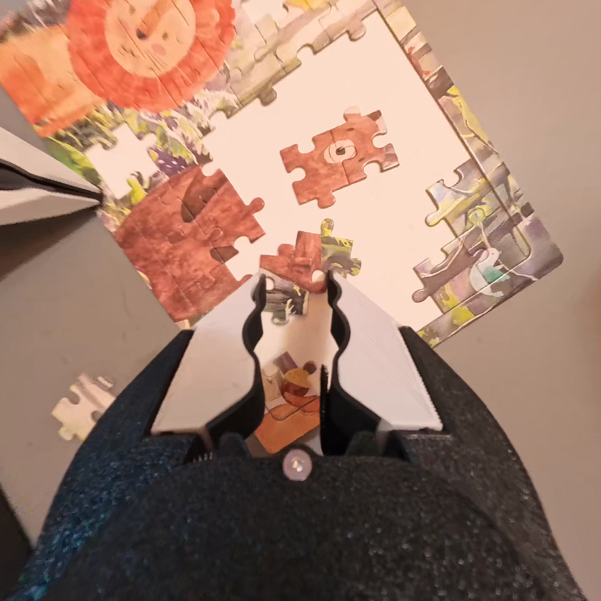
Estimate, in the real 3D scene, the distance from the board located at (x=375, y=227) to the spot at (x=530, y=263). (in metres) My estimate is 0.096 m.
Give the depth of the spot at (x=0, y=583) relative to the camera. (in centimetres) Approximately 15.5 cm.
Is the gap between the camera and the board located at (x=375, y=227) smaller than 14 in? yes
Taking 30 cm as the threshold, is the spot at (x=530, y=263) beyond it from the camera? no
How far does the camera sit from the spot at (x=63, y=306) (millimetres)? Maybe 160 mm.
